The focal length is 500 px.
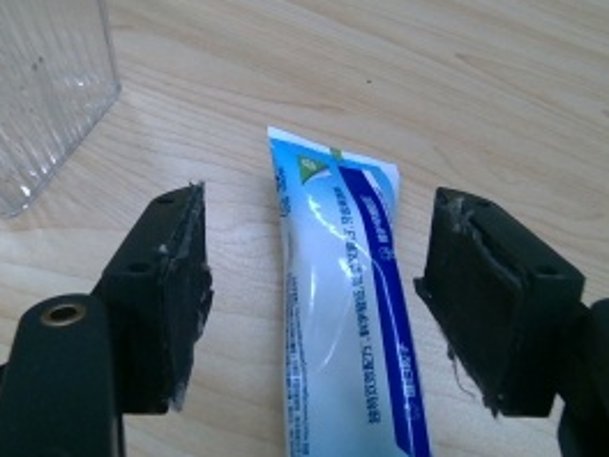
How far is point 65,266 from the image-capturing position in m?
0.183

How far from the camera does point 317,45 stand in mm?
248

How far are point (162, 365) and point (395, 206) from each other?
15.0 centimetres

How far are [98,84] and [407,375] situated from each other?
163mm

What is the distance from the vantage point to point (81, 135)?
8.10 inches

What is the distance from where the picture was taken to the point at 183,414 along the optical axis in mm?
167

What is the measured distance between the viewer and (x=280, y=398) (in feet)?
0.566

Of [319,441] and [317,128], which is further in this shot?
[317,128]

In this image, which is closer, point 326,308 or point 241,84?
point 326,308

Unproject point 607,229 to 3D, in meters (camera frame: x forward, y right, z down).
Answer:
(0.219, 0.128, 0.000)

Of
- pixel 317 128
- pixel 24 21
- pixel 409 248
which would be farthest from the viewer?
pixel 317 128

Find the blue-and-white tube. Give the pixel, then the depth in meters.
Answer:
(354, 315), 0.156 meters

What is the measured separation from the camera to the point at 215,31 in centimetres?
24.5

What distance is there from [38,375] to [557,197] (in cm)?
22.0

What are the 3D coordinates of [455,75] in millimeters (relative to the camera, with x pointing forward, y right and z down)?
(249, 74, -76)

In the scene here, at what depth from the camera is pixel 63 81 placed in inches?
6.99

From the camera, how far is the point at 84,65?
0.186 m

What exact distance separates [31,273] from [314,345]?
0.357ft

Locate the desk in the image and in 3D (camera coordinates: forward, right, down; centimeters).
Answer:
[506, 61], at (25.7, 10.2, -8.5)
